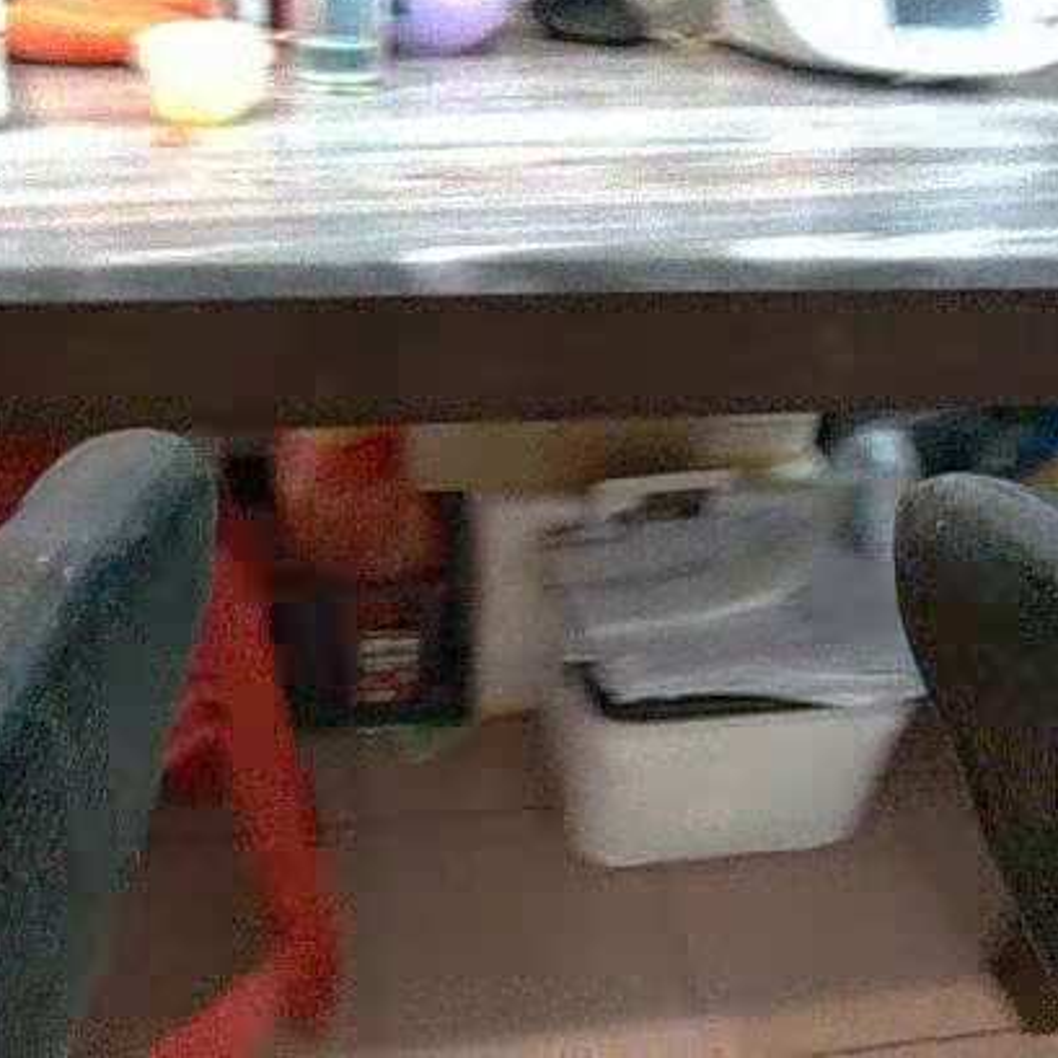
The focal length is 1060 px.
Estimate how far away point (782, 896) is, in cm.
95.0
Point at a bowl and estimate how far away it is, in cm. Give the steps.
Position in the image: (208, 63)
Edges: (146, 73), (267, 73)
Apparent span = 267 − 146 = 121 px
True span ≈ 6.8 cm
Distance from the camera = focal length × true span / apparent span = 1060 × 6.8 / 121 = 59.6 cm
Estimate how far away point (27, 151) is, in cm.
51.9
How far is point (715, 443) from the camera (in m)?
1.04
